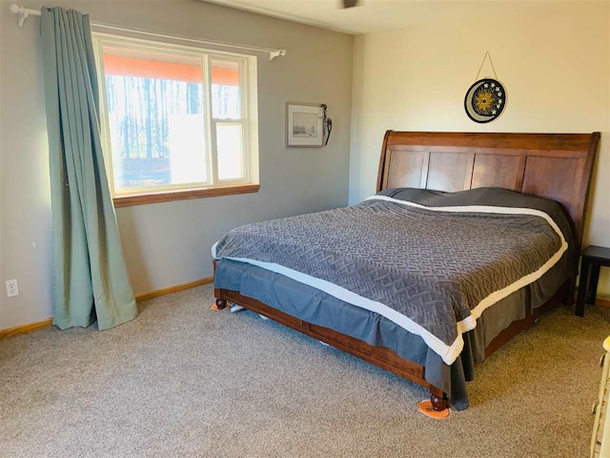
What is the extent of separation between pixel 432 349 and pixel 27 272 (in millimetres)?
2575

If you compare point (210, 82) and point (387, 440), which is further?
point (210, 82)

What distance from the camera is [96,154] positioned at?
2938 millimetres

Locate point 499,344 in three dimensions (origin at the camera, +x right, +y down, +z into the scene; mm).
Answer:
(1137, 676, 2613)

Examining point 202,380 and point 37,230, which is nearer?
point 202,380

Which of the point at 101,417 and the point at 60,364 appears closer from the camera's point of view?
the point at 101,417

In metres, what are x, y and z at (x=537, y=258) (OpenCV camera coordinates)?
(1.46, 0.18, 2.82)

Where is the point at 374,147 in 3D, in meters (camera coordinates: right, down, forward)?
(0.73, -0.86, 4.73)

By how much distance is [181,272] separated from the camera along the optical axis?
3.77 metres

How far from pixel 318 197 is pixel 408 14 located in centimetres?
189

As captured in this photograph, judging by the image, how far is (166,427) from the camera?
2.05 meters

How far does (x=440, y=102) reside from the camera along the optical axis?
164 inches

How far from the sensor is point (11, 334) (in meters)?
2.91

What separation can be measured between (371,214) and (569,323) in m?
1.63

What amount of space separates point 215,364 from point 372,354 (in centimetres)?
91

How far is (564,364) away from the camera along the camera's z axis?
2604 millimetres

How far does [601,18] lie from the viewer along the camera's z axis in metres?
3.23

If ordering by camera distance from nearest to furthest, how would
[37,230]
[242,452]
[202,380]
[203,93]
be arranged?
[242,452], [202,380], [37,230], [203,93]

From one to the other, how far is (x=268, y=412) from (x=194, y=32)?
2813mm

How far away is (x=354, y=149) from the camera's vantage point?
491 centimetres

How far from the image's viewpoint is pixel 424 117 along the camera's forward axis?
429 cm

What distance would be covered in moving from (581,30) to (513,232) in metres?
1.64

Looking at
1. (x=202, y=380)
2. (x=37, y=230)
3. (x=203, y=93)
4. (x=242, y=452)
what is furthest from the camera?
(x=203, y=93)
